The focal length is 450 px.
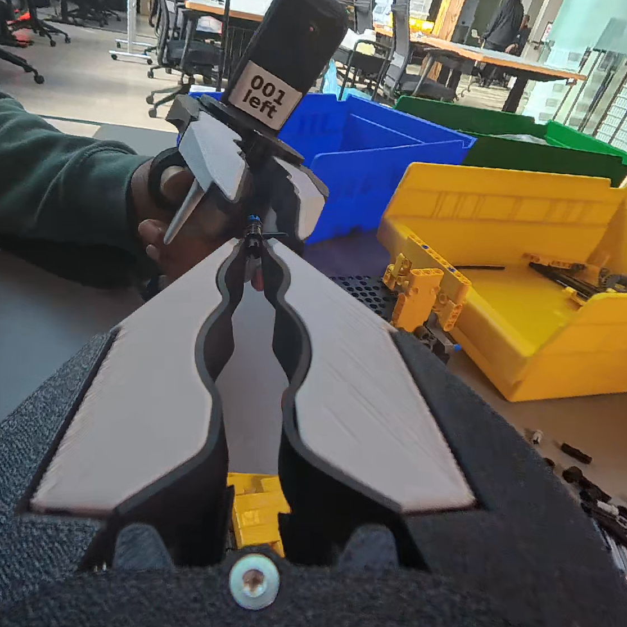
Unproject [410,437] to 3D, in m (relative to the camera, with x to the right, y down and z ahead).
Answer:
(0.015, 0.019, 0.077)

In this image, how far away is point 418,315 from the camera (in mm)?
315

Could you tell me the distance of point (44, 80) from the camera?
3213mm

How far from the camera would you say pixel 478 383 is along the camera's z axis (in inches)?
13.86

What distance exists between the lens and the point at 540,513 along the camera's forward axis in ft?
0.23

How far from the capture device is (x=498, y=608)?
5.5 centimetres

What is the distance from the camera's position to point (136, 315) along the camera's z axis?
0.316 ft

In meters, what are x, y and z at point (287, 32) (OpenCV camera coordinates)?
(-0.018, -0.163, 0.252)

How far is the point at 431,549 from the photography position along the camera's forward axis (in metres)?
0.06

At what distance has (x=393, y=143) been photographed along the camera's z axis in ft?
2.06

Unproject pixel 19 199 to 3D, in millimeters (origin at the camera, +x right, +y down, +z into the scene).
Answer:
(-216, -84, 300)

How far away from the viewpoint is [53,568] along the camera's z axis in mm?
54
